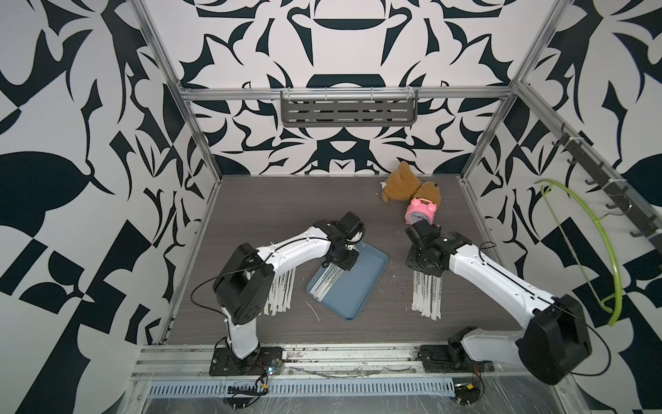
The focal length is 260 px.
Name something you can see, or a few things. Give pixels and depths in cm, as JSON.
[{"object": "brown teddy bear", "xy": [403, 184], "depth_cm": 107.6}, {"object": "green clothes hanger", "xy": [541, 183], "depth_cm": 81.6}, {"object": "white cable duct strip", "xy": [269, 388], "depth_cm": 71.9}]
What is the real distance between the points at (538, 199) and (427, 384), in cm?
66.3
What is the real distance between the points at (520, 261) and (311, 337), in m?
0.783
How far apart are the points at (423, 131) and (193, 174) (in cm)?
97.5
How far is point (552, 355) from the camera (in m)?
0.406
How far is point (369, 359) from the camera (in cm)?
77.2
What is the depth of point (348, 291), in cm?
88.2
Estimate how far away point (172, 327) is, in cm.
82.4
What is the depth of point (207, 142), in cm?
112.3
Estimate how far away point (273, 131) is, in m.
1.091
